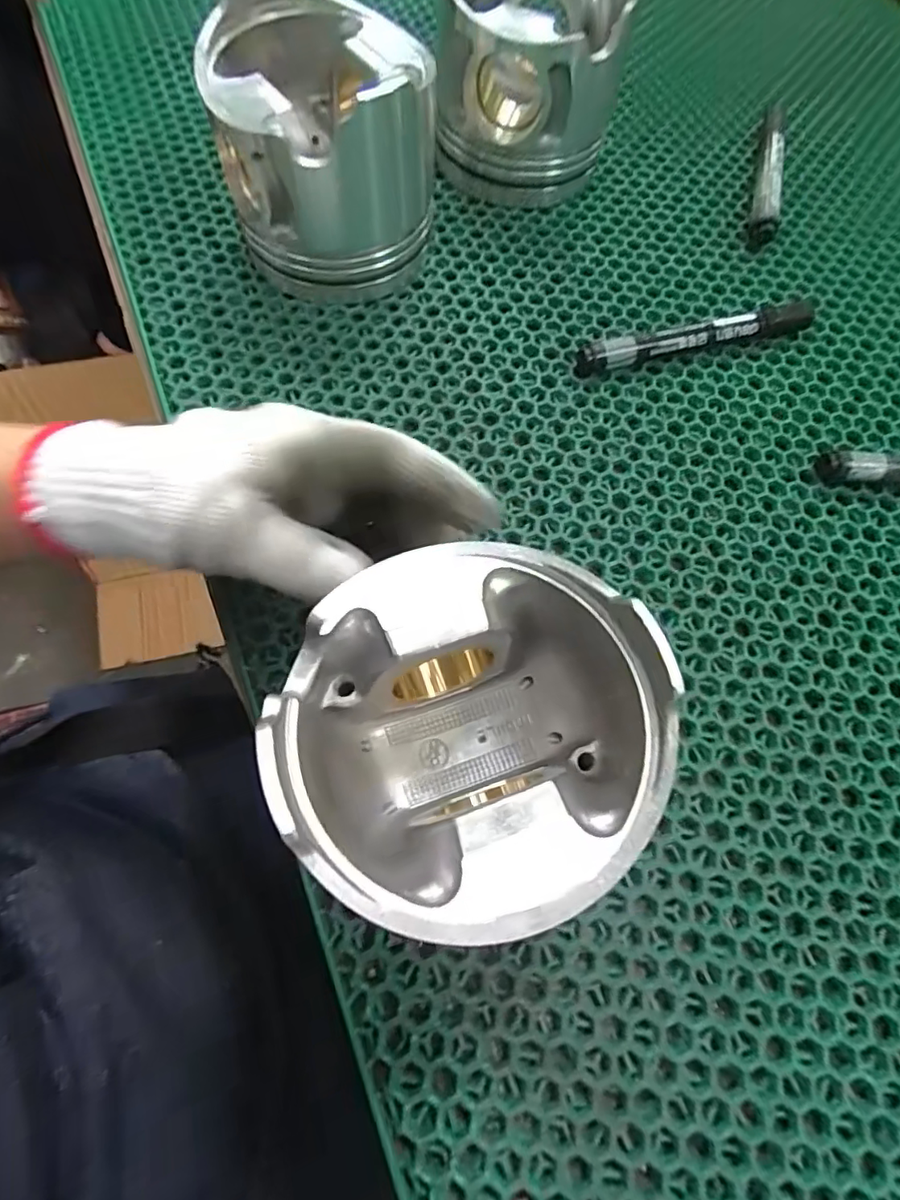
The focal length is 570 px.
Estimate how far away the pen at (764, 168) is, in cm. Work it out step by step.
Edge pixels: (779, 103), (757, 249)
Actual span across the view ≈ 10.0 cm
Apparent span = √((779 - 757)² + (249 - 103)²) = 148 px
Distance from the camera = focal length × actual span / apparent span = 570 × 10.0 / 148 = 38.5 cm
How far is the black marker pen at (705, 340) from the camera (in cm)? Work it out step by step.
Edge pixels: (573, 363), (814, 313)
Actual span across the view ≈ 14.0 cm
Apparent span = √((814 - 573)² + (363 - 313)²) = 246 px
Distance from the camera = focal length × actual span / apparent span = 570 × 14.0 / 246 = 32.4 cm
